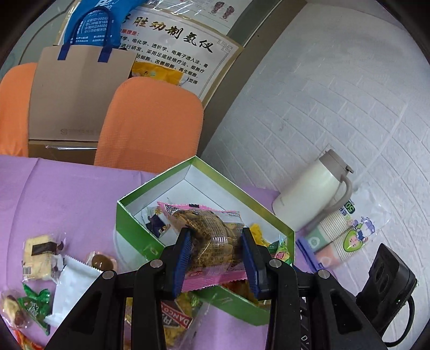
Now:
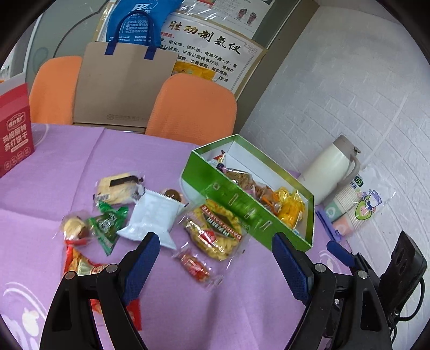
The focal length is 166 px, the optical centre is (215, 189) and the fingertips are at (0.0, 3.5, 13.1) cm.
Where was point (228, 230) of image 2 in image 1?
[171, 315]
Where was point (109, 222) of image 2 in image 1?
[34, 310]
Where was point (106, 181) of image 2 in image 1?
[29, 245]
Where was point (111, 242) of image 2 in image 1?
[44, 328]
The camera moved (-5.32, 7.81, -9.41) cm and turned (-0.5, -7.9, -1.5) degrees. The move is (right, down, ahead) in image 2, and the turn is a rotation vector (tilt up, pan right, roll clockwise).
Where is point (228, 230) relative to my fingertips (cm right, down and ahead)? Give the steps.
In image 1: (171, 315)
Lens distortion: too large to triangulate
Estimated depth: about 24.6 cm
Right of the camera = (x - centre x) * depth / focal length = (228 - 215) * 24.6 / 166 = 1.9 cm
Down from the camera = (y - centre y) * depth / focal length = (230 - 189) * 24.6 / 166 = 6.1 cm
From the fingertips = (right, down, depth) - fingertips = (1.9, 6.1, 24.6) - (0.0, 3.5, 13.1) = (1.9, 2.6, 11.5) cm
Between the fingers? no
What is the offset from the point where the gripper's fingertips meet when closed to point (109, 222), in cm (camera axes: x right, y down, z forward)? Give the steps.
In image 1: (34, 310)
Lens distortion: too large to triangulate
Estimated depth: about 16.6 cm
Right of the camera: about -12.7 cm
Down from the camera: about 3.9 cm
From the fingertips = (right, down, depth) - fingertips = (-12.7, 3.9, 16.6) - (0.0, 3.5, 13.1) = (-12.7, 0.4, 3.5) cm
Between the fingers? no
